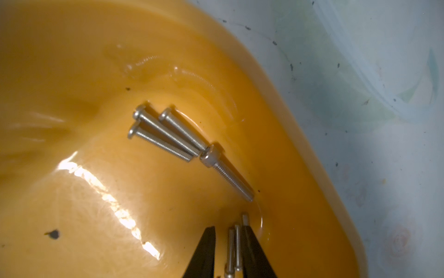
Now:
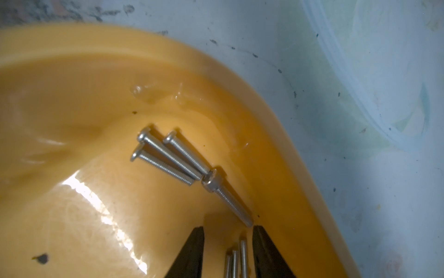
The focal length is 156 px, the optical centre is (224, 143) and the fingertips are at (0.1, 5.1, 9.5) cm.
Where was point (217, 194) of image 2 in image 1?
[215, 169]
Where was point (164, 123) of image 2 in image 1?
[159, 100]
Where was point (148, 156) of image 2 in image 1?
[145, 133]
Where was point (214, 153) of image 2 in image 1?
[211, 130]
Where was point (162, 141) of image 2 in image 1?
[158, 118]
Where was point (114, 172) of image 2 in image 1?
[113, 151]
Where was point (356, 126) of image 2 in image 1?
[357, 98]
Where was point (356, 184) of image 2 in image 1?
[359, 159]
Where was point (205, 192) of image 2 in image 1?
[204, 168]
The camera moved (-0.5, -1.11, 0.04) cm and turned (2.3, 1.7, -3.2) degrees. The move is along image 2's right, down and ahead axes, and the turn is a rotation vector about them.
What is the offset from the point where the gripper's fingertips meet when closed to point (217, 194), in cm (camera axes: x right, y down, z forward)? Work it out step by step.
In image 1: (215, 169)
Lens distortion: small, but non-square pixels can throw off triangulation
Estimated depth ≈ 10.6 cm
Right of the camera ≈ -0.5 cm
Down from the camera ≈ 3.2 cm
From the fingertips = (right, down, depth) − fingertips = (-0.5, 3.2, 10.6) − (0.1, 5.1, 9.5) = (-0.6, -1.9, 1.1) cm
Between the fingers? no
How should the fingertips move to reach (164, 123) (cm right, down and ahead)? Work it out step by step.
In image 1: (159, 100)
Lens distortion: small, but non-square pixels can throw off triangulation
Estimated depth ≈ 9.3 cm
Right of the camera = (x − centre x) × depth / focal length = (164 − 224) × 9.3 / 156 = -3.6 cm
Down from the camera = (y − centre y) × depth / focal length = (123 − 143) × 9.3 / 156 = -1.2 cm
From the fingertips = (right, down, depth) − fingertips = (-3.6, -1.2, 9.3) − (0.1, 5.1, 9.5) = (-3.7, -6.3, -0.2) cm
Between the fingers? no
